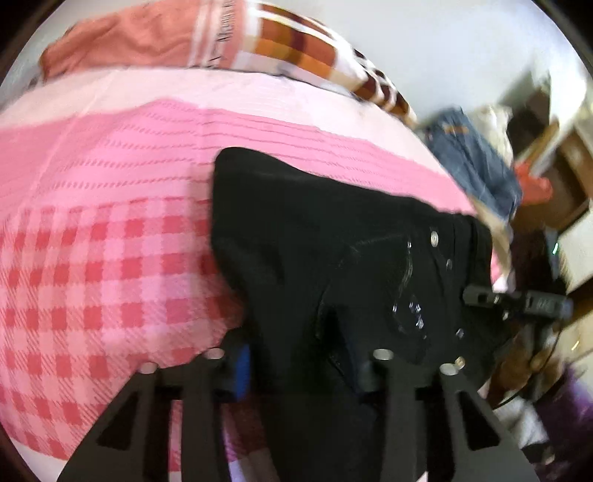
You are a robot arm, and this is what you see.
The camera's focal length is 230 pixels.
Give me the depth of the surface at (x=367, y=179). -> 10.0 inches.
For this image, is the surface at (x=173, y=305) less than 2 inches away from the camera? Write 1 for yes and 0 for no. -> 0
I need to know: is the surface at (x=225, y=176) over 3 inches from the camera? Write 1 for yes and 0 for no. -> 1
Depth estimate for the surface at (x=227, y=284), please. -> 4.9 inches.
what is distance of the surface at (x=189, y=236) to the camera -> 5.0 inches.
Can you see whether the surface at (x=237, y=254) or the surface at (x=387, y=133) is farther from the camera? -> The surface at (x=387, y=133).
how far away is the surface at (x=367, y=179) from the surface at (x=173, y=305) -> 9.3 inches.
